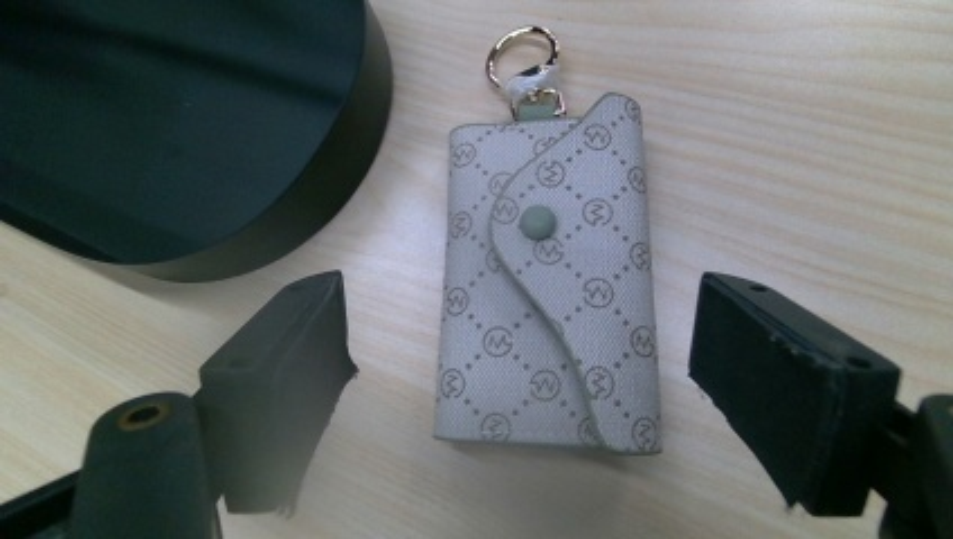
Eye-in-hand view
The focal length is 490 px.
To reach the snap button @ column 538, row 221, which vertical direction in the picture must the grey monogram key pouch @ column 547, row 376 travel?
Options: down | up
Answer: up
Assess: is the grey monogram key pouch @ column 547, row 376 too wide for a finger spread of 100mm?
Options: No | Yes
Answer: No
